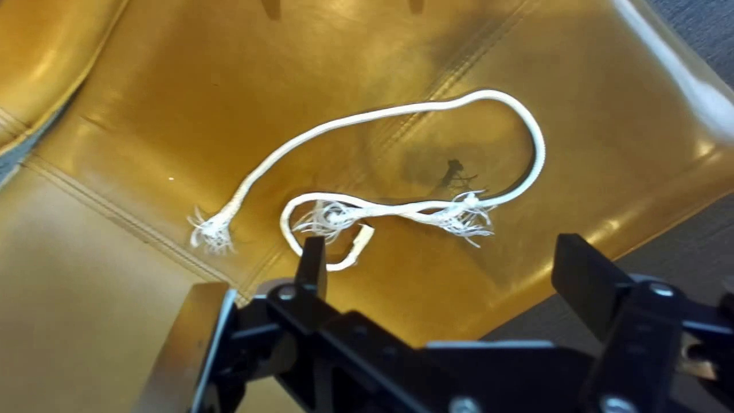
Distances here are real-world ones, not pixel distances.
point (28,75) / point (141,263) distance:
6.5 in
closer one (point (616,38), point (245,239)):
Point (616,38)
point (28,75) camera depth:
12.5 in
